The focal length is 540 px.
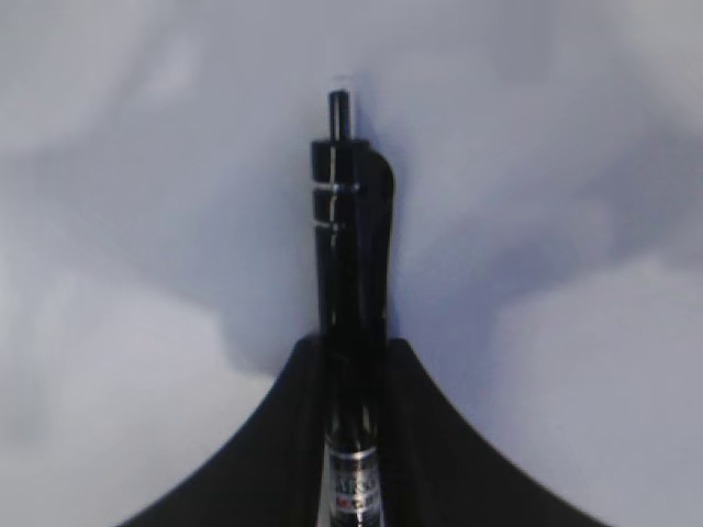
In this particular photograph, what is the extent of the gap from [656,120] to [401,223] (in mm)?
54

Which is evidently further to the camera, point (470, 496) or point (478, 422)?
point (478, 422)

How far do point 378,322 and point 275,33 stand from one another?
60 mm

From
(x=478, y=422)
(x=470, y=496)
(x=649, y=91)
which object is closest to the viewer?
(x=470, y=496)

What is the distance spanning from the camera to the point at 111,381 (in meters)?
0.12

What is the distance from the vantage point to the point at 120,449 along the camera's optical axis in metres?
0.13

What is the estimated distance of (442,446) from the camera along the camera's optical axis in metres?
0.08

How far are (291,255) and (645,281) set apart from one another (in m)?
0.08

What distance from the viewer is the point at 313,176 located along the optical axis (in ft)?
0.34

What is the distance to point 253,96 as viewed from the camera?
0.346 feet

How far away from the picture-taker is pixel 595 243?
115 mm

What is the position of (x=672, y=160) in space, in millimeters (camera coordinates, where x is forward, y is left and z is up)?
(111, -65, 17)

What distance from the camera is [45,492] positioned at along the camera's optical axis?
0.13 m

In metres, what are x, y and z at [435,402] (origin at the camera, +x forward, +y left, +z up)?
(0.089, -0.014, -0.026)

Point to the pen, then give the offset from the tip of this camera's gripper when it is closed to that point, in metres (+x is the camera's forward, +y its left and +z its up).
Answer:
(348,220), offset (-0.019, 0.000, 0.030)

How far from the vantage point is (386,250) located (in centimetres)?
11.0

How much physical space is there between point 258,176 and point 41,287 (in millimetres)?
53

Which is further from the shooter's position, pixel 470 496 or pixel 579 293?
pixel 579 293
